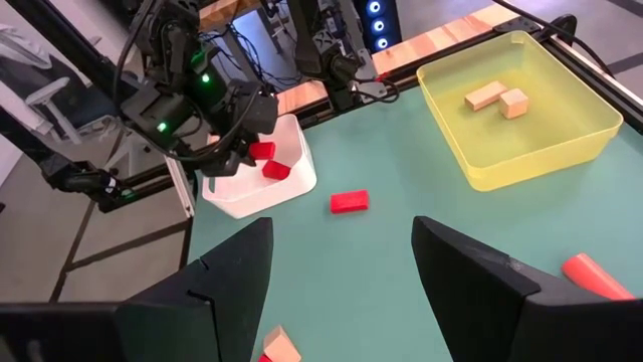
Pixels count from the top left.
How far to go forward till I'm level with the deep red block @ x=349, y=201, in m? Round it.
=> 0.39 m
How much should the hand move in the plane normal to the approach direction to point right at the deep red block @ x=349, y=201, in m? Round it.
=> right by 0.04 m, down by 0.17 m
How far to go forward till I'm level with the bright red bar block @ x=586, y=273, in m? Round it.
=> 0.19 m
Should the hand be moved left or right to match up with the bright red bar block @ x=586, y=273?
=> right
